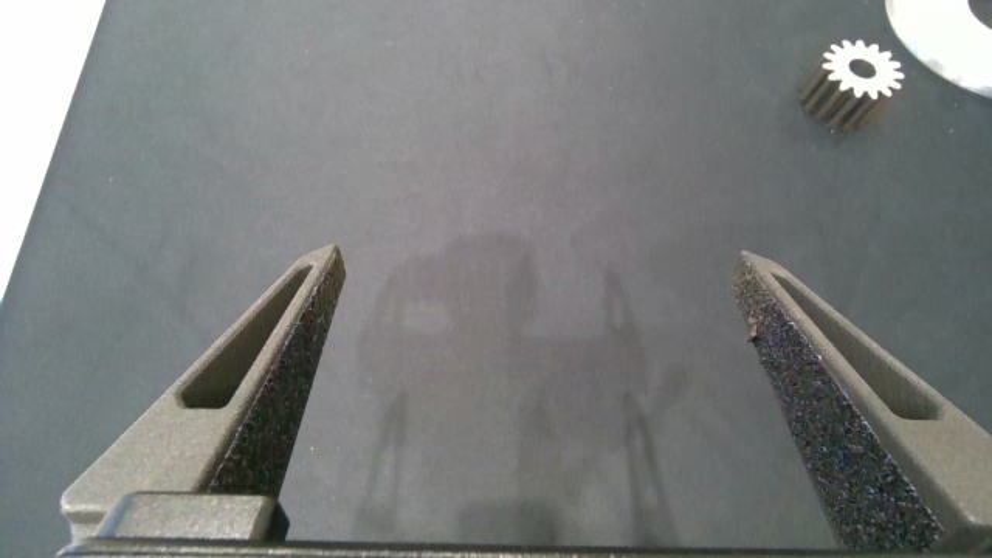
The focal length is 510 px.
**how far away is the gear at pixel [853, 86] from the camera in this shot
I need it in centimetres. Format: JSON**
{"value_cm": 26.8}

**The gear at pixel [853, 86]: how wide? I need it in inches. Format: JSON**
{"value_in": 1.5}

